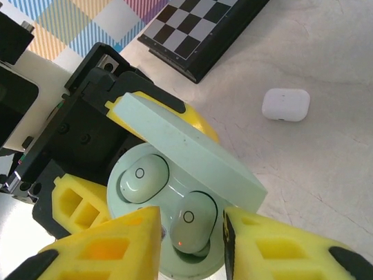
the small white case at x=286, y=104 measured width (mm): 59
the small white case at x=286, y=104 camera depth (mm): 353
